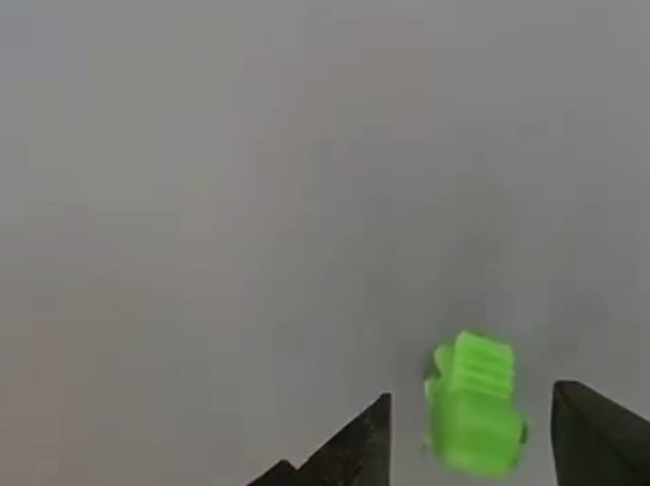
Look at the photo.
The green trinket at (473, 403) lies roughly 4 mm from the fingertips.
